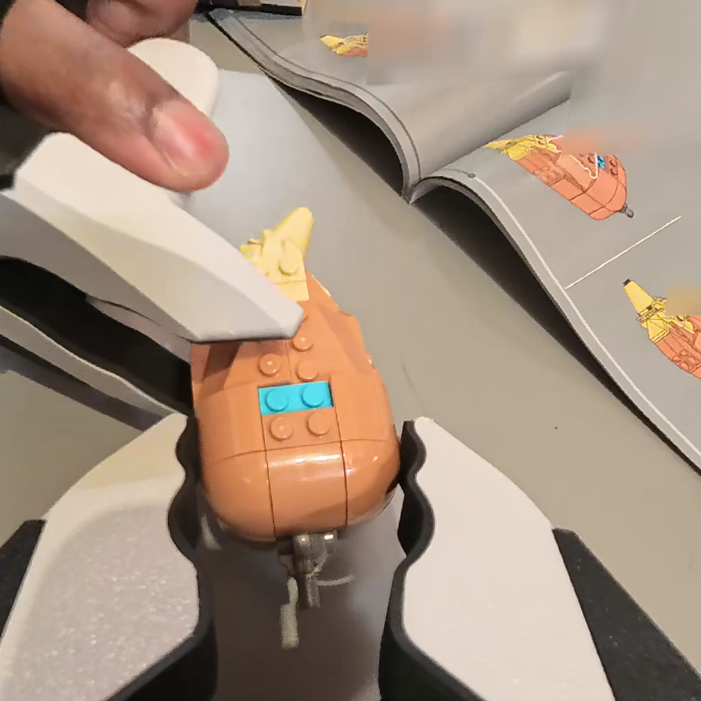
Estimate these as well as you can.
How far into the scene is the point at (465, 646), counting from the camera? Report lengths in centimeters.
Approximately 6.7 cm.
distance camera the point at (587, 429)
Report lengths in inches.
Looks like 8.3 in.
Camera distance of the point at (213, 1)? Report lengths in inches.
13.3 in, roughly.
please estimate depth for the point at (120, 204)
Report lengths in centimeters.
The camera is 10.0 cm from the point at (120, 204).
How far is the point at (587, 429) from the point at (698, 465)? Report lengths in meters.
Approximately 0.040 m.
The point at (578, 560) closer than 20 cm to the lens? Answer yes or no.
Yes.
